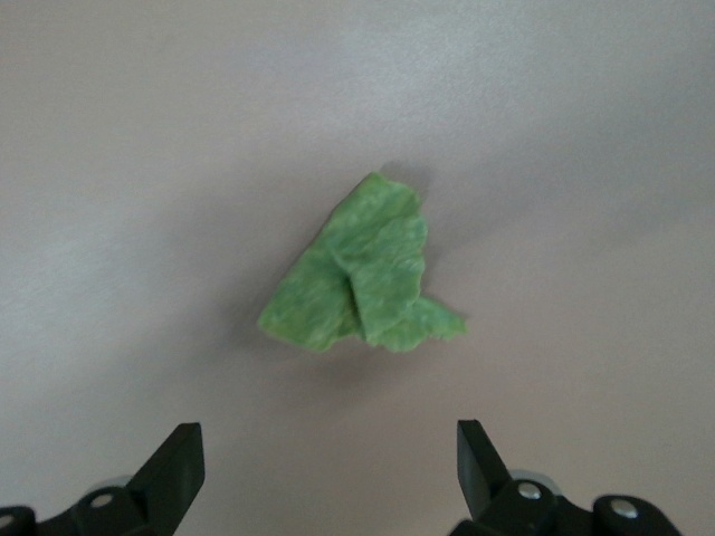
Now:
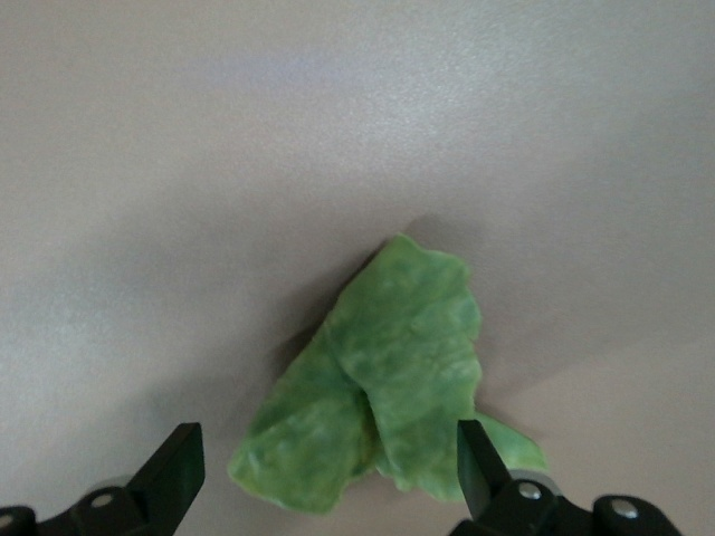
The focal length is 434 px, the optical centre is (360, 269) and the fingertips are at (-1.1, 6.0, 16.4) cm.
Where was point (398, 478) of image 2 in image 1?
[368, 334]
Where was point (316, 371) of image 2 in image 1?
[317, 261]
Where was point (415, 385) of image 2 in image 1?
[380, 272]
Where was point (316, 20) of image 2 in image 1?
[323, 25]
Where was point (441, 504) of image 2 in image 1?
[395, 354]
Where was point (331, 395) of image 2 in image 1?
[326, 277]
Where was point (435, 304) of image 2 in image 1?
[396, 219]
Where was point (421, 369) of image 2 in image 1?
[385, 262]
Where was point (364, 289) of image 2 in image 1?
[349, 205]
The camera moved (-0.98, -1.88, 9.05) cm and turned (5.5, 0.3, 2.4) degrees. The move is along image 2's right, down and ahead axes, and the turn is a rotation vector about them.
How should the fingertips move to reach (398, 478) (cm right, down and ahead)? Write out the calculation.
Match in image 1: (368, 334)
Lens distortion: small
With the camera's turn undone = (368, 334) rotated by (-5.5, -0.3, -2.4) degrees = (370, 377)
Parallax in y = 377 - 478 = -101 px
Pixels from centre = 377 - 269 = 108 px
Depth = (focal length * move down - pixels from centre * move ahead) / parallax = (434 * (-1.88) - 108 * 9.05) / (-101) = (-815.92 - 977.4) / (-101) = -1793.32 / (-101) = 17.8 cm
Right of the camera = (x - centre x) * depth / focal length = (398 - 360) * 17.8 / 434 = 1.6 cm
Down from the camera = (y - centre y) * depth / focal length = (478 - 269) * 17.8 / 434 = 8.6 cm
From the fingertips = (right, down, depth) - fingertips = (1.6, 8.6, 17.8) - (-1.1, 6.0, 16.4) = (2.7, 2.6, 1.4) cm
Would the fingertips close on that exact spot? no
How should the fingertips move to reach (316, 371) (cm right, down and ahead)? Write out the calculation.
Match in image 1: (317, 261)
Lens distortion: small
With the camera's turn undone = (317, 261) rotated by (-5.5, -0.3, -2.4) degrees = (315, 305)
Parallax in y = 305 - 371 = -66 px
Pixels from centre = 305 - 269 = 36 px
Depth = (focal length * move down - pixels from centre * move ahead) / parallax = (434 * (-1.88) - 36 * 9.05) / (-66) = (-815.92 - 325.8) / (-66) = -1141.72 / (-66) = 17.3 cm
Right of the camera = (x - centre x) * depth / focal length = (316 - 360) * 17.3 / 434 = -1.8 cm
Down from the camera = (y - centre y) * depth / focal length = (371 - 269) * 17.3 / 434 = 4.1 cm
From the fingertips = (right, down, depth) - fingertips = (-1.8, 4.1, 17.3) - (-1.1, 6.0, 16.4) = (-0.7, -1.9, 0.9) cm
Would the fingertips close on that exact spot? no
